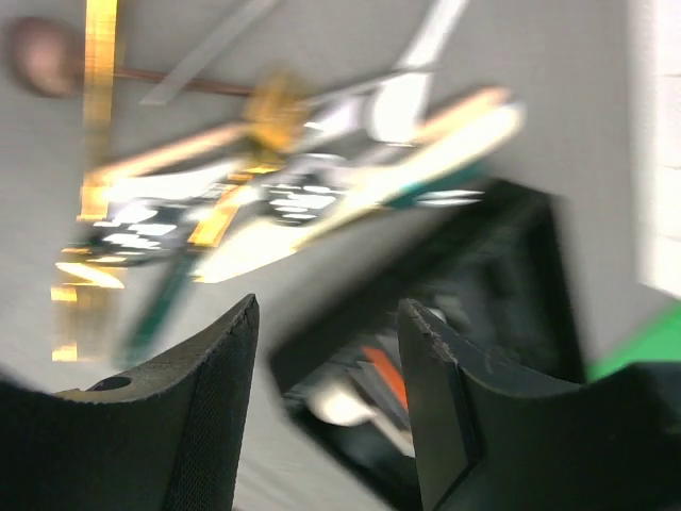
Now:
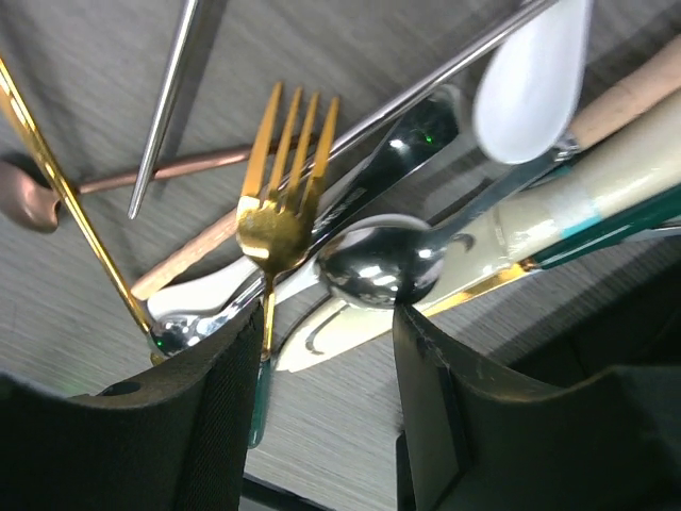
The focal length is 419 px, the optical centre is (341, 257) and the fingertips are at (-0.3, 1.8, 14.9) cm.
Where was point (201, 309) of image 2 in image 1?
[166, 198]
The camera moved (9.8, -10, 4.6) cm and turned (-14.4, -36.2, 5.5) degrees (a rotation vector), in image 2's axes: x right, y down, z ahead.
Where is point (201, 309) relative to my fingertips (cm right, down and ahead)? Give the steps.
Same point in image 1: (166, 198)
Lens distortion: small
Corrected for the turn = (166, 198) rotated by (14.4, 36.2, -5.5) degrees = (430, 92)
Disparity in x = 430 - 201 = 229 px
Pixels from centre = 430 - 341 = 89 px
Depth = (focal length × move right - pixels from centre × move ahead) / disparity = (419 × 9.8 - 89 × 4.6) / 229 = (4106.2 - 409.4) / 229 = 3696.8 / 229 = 16.1 cm
Right of the camera = (x - centre x) × depth / focal length = (201 - 341) × 16.1 / 419 = -5.4 cm
Down from the camera = (y - centre y) × depth / focal length = (309 - 257) × 16.1 / 419 = 2.0 cm
Offset = (right, down, depth) - fingertips = (-5.4, 2.0, 16.1) - (-0.3, 1.8, 14.9) = (-5.1, 0.2, 1.2) cm
Between the fingers? no
